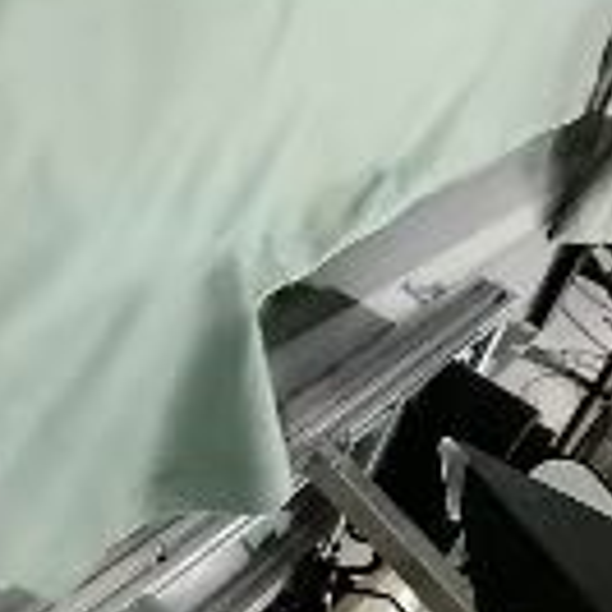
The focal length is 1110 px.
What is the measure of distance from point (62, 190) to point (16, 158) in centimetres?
2.8

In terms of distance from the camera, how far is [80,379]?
37.7cm

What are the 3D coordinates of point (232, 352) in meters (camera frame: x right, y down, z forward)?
(-0.030, 0.019, 0.445)

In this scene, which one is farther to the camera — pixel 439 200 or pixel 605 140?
pixel 605 140

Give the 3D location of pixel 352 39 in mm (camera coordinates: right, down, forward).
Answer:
(18, -103, 430)

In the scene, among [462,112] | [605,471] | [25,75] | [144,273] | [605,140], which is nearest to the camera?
[25,75]

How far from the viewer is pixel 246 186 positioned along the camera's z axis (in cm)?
41.4

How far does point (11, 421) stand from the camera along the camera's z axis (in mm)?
351

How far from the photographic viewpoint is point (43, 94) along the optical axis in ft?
0.924

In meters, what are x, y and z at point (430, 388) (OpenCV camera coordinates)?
(0.085, 0.057, 0.769)

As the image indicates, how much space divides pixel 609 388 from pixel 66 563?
2.681m

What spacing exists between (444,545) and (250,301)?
37.1 cm

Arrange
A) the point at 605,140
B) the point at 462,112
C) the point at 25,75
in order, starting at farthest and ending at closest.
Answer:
1. the point at 605,140
2. the point at 462,112
3. the point at 25,75

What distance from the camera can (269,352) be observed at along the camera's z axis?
0.513m

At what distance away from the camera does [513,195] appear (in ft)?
2.653

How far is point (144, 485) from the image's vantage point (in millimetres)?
455

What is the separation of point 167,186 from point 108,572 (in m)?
0.199

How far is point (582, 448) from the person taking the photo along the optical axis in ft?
10.486

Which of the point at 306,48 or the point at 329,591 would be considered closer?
the point at 306,48

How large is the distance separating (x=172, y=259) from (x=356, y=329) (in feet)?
0.807

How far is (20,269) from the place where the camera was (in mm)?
313

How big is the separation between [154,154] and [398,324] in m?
0.379

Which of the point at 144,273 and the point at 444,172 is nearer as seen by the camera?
the point at 144,273
